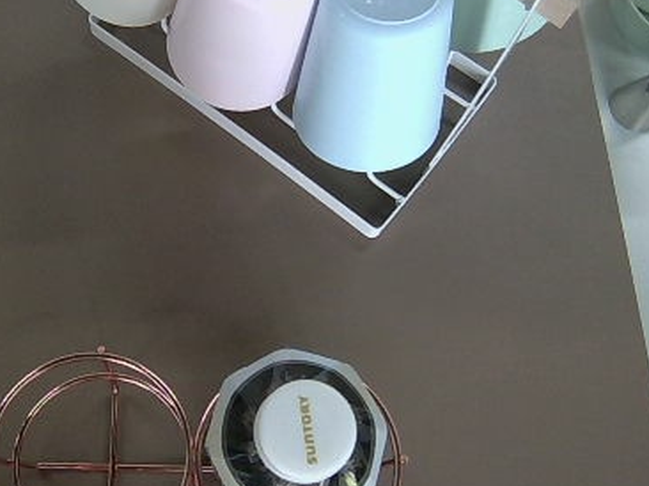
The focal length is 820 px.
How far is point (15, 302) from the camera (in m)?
0.481
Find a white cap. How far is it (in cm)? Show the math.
Pixel: (305, 423)
Opposite edges: (304, 380), (304, 483)
Size in the image = 483 - 380 = 103 px
True size: about 4.2 cm
Depth = focal length * true size / size in the image = 820 * 4.2 / 103 = 33.4 cm
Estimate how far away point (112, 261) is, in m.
0.490
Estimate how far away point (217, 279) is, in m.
0.488
